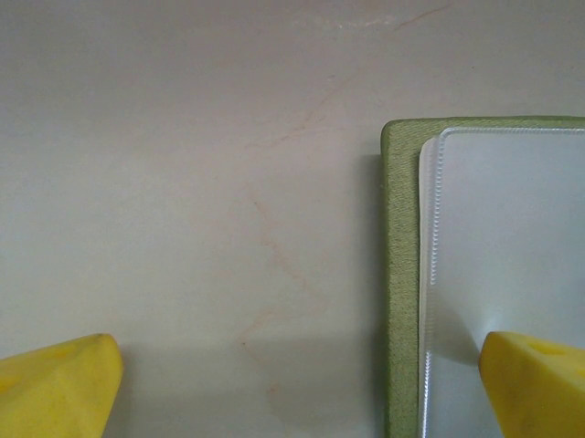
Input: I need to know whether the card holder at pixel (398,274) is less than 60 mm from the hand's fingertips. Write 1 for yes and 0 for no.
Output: 1
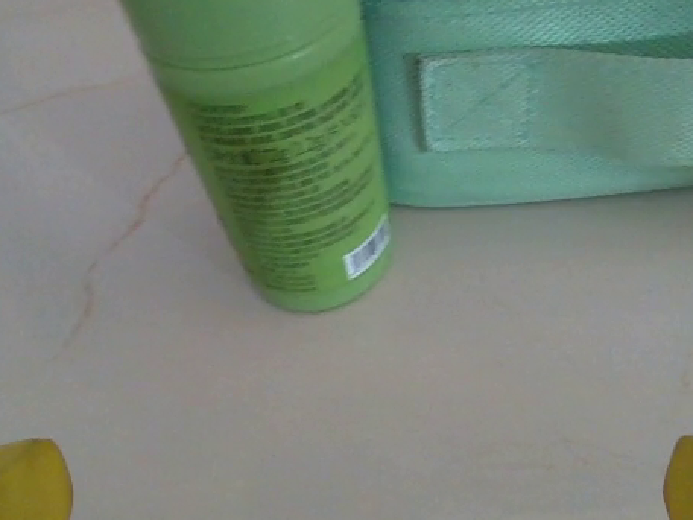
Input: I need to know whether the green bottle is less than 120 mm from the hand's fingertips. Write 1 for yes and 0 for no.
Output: 1
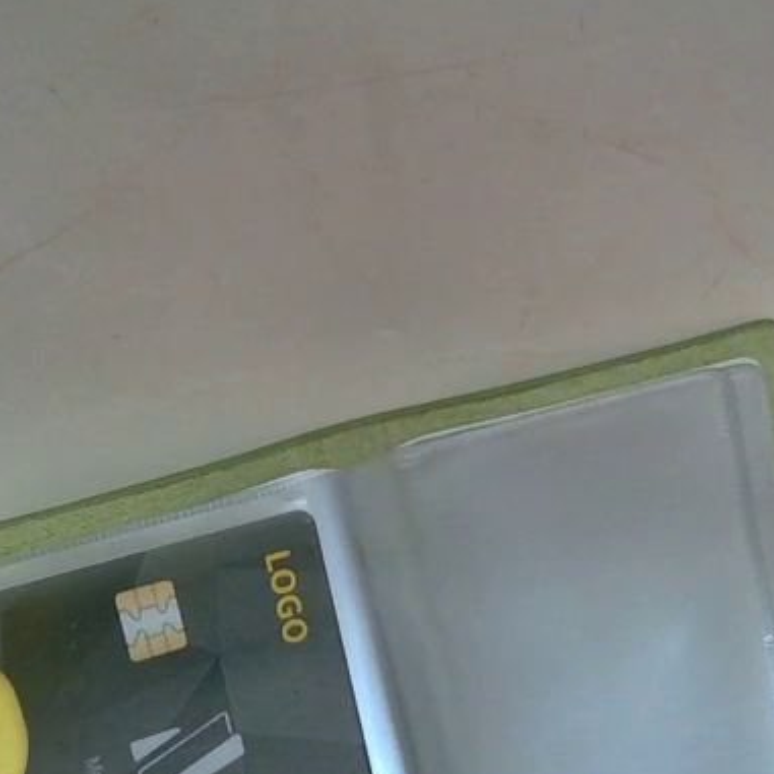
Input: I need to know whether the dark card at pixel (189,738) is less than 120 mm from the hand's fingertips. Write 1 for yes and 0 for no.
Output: 1
